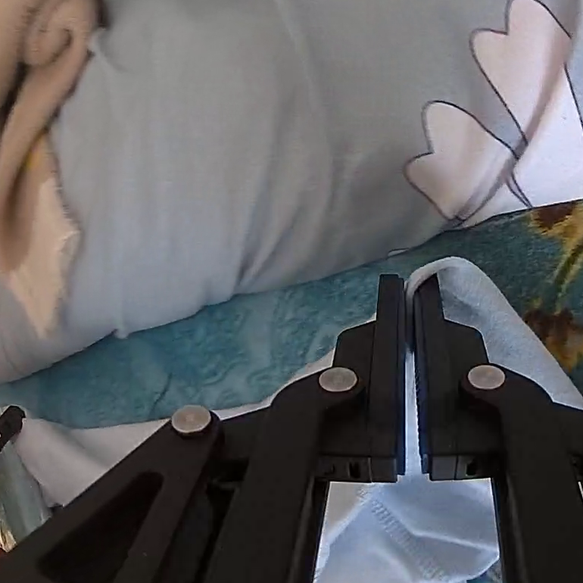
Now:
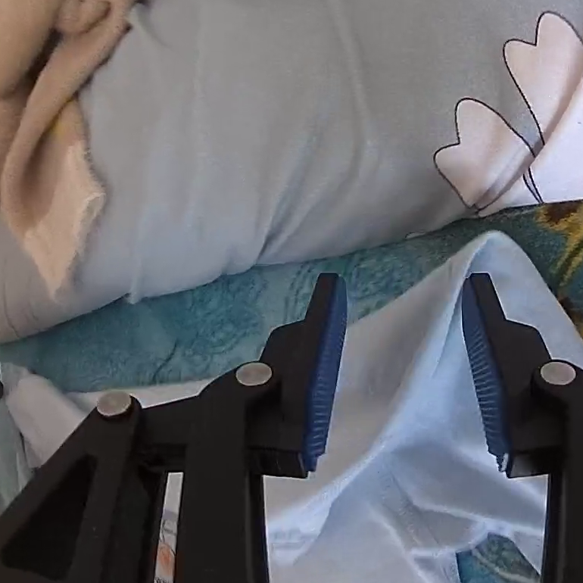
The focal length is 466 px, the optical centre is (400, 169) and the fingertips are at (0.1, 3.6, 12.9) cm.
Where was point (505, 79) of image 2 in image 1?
[476, 75]
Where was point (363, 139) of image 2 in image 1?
[328, 155]
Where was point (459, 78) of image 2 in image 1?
[425, 79]
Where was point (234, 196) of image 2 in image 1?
[203, 225]
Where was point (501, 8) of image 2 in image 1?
out of view
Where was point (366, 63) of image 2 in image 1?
[322, 71]
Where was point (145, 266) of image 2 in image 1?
[126, 301]
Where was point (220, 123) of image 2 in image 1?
[181, 149]
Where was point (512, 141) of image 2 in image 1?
[490, 144]
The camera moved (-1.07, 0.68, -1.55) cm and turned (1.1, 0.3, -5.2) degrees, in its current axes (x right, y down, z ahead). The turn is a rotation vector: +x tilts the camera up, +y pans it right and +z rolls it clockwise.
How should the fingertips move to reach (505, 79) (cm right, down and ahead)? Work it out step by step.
Same point in image 1: (476, 75)
Lens distortion: small
With the camera's turn undone = (476, 75) rotated by (-1.1, -0.3, 5.2) degrees = (481, 91)
Shift in x = 481 - 505 = -24 px
Pixels from centre = 481 - 400 = 81 px
Depth = (focal length * move right - pixels from centre * move ahead) / shift = (466 * (-1.07) - 81 * (-1.55)) / (-24) = (-498.62 - (-125.55)) / (-24) = -373.07 / (-24) = 15.5 cm
Right of the camera ~ 3.6 cm
Down from the camera ~ -3.1 cm
Offset = (right, down, depth) - fingertips = (3.6, -3.1, 15.5) - (0.1, 3.6, 12.9) = (3.5, -6.7, 2.6) cm
Would the fingertips close on that exact spot? no
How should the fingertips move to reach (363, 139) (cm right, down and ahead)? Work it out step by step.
Same point in image 1: (328, 155)
Lens distortion: small
With the camera's turn undone = (328, 155) rotated by (-1.1, -0.3, 5.2) degrees = (327, 157)
Shift in x = 327 - 363 = -36 px
Pixels from centre = 327 - 400 = -73 px
Depth = (focal length * move right - pixels from centre * move ahead) / shift = (466 * (-1.07) - (-73) * (-1.55)) / (-36) = (-498.62 - 113.15) / (-36) = -611.77 / (-36) = 17.0 cm
Right of the camera = (x - centre x) * depth / focal length = (363 - 400) * 17.0 / 466 = -1.3 cm
Down from the camera = (y - centre y) * depth / focal length = (139 - 169) * 17.0 / 466 = -1.1 cm
Offset = (right, down, depth) - fingertips = (-1.3, -1.1, 17.0) - (0.1, 3.6, 12.9) = (-1.4, -4.7, 4.1) cm
Would the fingertips close on that exact spot? no
